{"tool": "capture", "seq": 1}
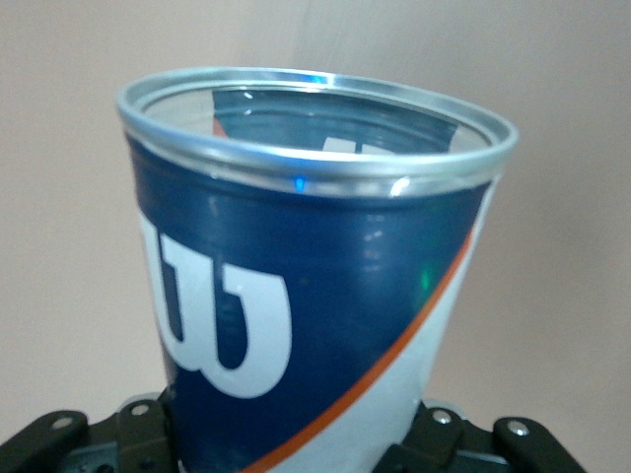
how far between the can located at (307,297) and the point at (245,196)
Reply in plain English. The straight-line distance between the can located at (307,297) and the point at (245,196) is 0.9 inches.
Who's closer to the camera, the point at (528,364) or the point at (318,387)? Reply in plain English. From the camera's viewpoint, the closer of the point at (528,364) and the point at (318,387) is the point at (318,387).
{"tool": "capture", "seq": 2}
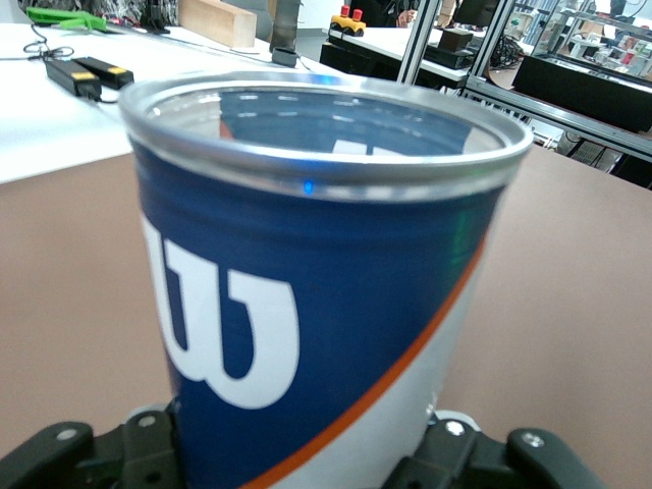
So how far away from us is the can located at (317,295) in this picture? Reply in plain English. The distance between the lens and the can located at (317,295) is 2.6 inches.
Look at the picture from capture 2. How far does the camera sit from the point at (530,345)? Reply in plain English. From where the picture was taken, the point at (530,345) is about 16.0 inches away.
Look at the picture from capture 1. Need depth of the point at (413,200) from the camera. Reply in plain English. Along the camera's viewing axis, the point at (413,200) is 2.8 inches out.
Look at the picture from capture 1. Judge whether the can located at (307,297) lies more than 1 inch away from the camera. yes
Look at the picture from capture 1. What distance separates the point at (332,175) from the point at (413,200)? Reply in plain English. The direct distance between the point at (332,175) and the point at (413,200) works out to 0.7 inches.
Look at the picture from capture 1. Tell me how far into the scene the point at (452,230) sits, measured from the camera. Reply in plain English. Looking through the camera, the point at (452,230) is about 3.2 inches away.
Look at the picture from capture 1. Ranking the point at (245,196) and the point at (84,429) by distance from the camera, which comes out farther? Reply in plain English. Comparing the point at (84,429) and the point at (245,196), the more distant object is the point at (84,429).
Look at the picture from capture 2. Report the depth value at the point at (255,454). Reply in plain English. The point at (255,454) lies at roughly 3.3 inches from the camera.
